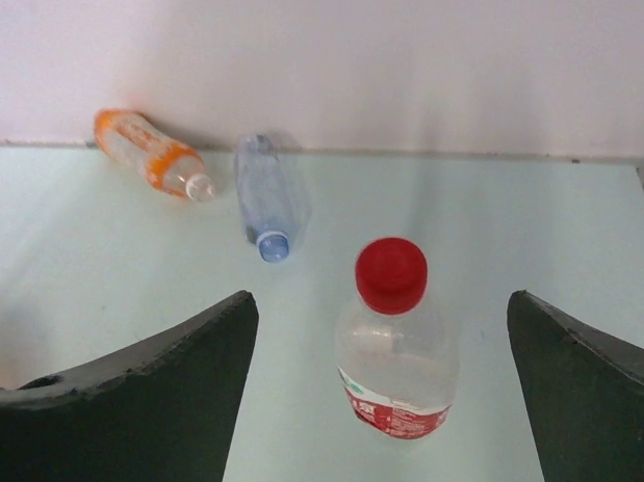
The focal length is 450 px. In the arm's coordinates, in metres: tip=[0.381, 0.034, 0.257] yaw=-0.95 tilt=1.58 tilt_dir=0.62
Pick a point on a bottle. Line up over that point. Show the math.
Bottle: at (395, 341)
Where the gripper would land: (403, 480)
Error right in the image ~ 0.002 m
Error up in the image ~ 0.037 m
Image right, in the arm's axes = (cos(yaw), sin(yaw)) = (cos(-0.95), sin(-0.95)) = (0.582, -0.813)
Image up, in the arm's axes = (-sin(yaw), cos(yaw)) = (0.813, 0.582)
Move = error right * image right + error up * image up = 0.002 * (0.582, -0.813) + 0.037 * (0.813, 0.582) = (0.031, 0.020) m
New position = tip + move = (0.381, 0.034) + (0.031, 0.020) = (0.412, 0.054) m
Length of the move = sqrt(0.031**2 + 0.020**2) = 0.037 m
Lined up already (within 0.02 m)? 0.037 >= 0.02, so no
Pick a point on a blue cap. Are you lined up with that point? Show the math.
Blue cap: at (273, 242)
Where the gripper would land: (403, 480)
Error right in the image ~ -0.123 m
Error up in the image ~ 0.212 m
Image right, in the arm's axes = (cos(yaw), sin(yaw)) = (cos(-0.95), sin(-0.95)) = (0.582, -0.813)
Image up, in the arm's axes = (-sin(yaw), cos(yaw)) = (0.813, 0.582)
Move = error right * image right + error up * image up = -0.123 * (0.582, -0.813) + 0.212 * (0.813, 0.582) = (0.101, 0.223) m
New position = tip + move = (0.381, 0.034) + (0.101, 0.223) = (0.482, 0.257) m
Length of the move = sqrt(0.101**2 + 0.223**2) = 0.245 m
Lined up (within 0.02 m)? 0.245 >= 0.02, so no
